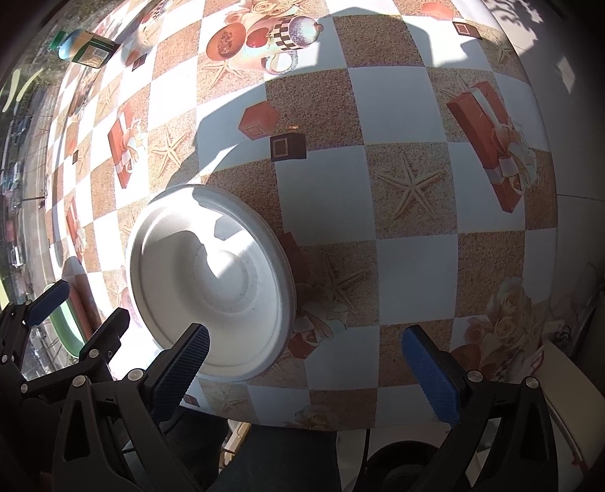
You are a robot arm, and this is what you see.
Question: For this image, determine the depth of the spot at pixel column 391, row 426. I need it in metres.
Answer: It's 0.234 metres away.

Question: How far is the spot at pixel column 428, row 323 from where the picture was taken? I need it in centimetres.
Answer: Around 19.6 centimetres.

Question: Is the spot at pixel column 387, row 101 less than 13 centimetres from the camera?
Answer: no

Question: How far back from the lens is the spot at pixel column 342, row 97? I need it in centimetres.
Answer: It's about 16.9 centimetres away.

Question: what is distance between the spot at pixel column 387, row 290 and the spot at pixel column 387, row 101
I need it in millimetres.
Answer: About 170 millimetres apart.

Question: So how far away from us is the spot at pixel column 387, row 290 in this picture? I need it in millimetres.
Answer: The camera is 199 millimetres from the spot at pixel column 387, row 290.

